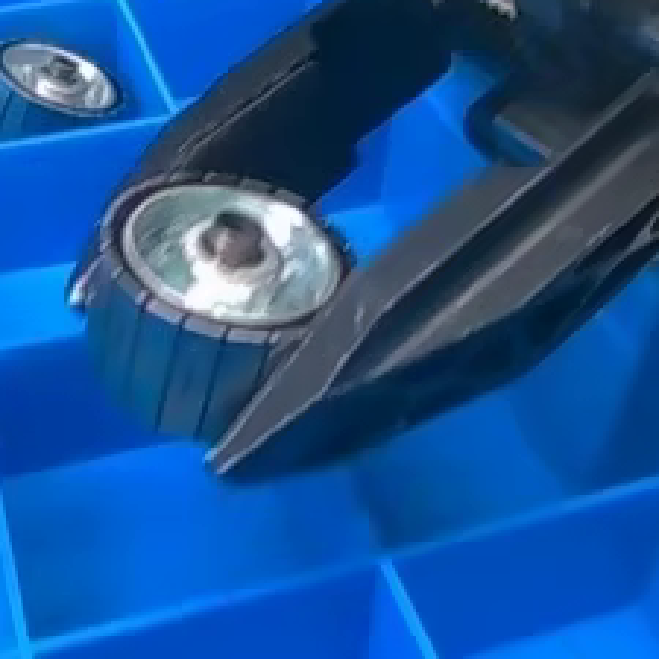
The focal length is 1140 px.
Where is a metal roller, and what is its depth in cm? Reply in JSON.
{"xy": [212, 273], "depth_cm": 14.7}
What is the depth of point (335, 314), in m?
0.14
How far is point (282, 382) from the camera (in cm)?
13.6
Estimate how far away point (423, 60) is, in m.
0.18
